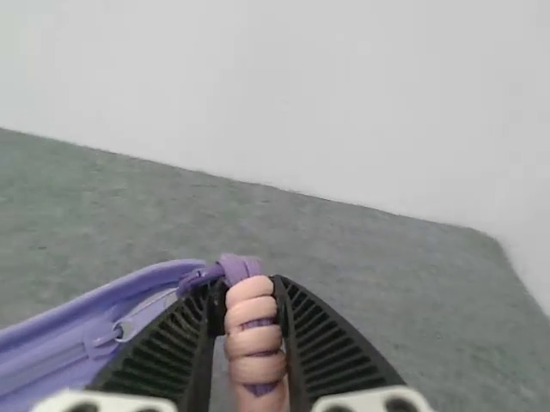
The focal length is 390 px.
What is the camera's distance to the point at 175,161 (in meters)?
0.563

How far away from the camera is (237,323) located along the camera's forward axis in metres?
0.114

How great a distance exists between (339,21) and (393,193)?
259 mm

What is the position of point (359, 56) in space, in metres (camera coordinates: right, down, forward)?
(0.105, -0.172, 0.461)

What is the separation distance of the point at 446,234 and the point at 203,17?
428 millimetres

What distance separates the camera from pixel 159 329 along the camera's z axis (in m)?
0.097

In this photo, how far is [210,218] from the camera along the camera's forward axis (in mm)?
469

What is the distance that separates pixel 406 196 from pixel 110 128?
0.431 metres

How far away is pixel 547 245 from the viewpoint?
58.0 cm

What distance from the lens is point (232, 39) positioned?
0.457m

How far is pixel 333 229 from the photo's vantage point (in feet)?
1.695

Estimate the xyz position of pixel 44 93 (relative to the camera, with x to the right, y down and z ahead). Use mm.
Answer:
(-292, -141, 505)

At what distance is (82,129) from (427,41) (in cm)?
45.0

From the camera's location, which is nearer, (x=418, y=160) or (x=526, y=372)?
(x=526, y=372)

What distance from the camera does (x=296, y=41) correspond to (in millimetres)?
457

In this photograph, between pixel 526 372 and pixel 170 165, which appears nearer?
pixel 526 372

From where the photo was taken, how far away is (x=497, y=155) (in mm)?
524

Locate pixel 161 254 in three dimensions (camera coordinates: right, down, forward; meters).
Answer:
(-0.113, 0.055, 0.406)

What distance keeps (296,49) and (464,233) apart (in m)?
0.354

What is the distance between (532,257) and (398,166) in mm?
253
